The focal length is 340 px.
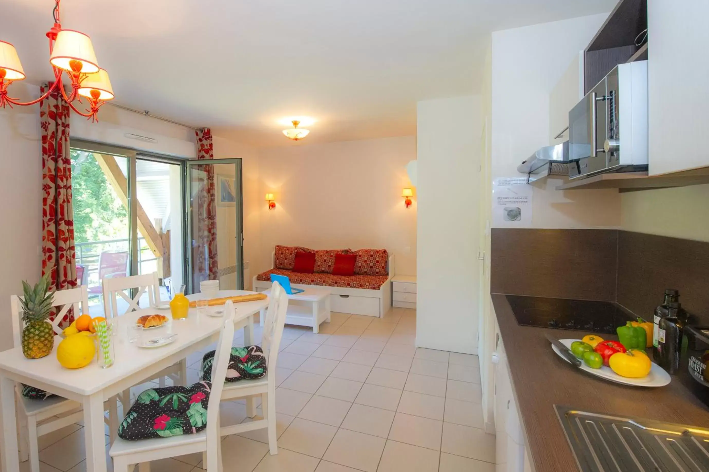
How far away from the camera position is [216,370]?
1.43 meters

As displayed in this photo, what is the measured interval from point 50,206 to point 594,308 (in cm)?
400

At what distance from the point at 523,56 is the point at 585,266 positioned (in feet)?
4.14

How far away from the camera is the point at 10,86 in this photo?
266cm

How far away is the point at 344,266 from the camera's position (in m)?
4.99

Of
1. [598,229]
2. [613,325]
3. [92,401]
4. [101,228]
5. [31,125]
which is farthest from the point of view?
[101,228]

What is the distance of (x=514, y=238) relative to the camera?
1.98 m

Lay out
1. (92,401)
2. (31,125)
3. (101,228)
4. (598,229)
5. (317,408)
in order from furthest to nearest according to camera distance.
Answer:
1. (101,228)
2. (31,125)
3. (317,408)
4. (598,229)
5. (92,401)

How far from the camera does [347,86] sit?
293 cm

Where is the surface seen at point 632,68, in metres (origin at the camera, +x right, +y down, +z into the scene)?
(0.79, -0.48, 0.96)

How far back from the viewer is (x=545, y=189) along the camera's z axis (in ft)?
6.29

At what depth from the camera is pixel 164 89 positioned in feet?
9.86

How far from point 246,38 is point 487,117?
1.64 metres

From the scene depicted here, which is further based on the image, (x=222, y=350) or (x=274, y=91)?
(x=274, y=91)

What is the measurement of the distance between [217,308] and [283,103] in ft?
7.12

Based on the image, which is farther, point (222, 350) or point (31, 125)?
point (31, 125)

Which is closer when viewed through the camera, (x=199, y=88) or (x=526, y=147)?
(x=526, y=147)

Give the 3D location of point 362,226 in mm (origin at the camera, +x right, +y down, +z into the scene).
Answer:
(125, -158, 5413)

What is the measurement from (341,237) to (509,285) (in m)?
3.73

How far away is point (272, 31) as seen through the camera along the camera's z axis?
79.1 inches

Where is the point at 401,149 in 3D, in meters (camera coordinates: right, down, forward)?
(0.70, -1.31, 5.08)

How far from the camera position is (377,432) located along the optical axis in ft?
7.02

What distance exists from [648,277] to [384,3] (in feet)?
6.02
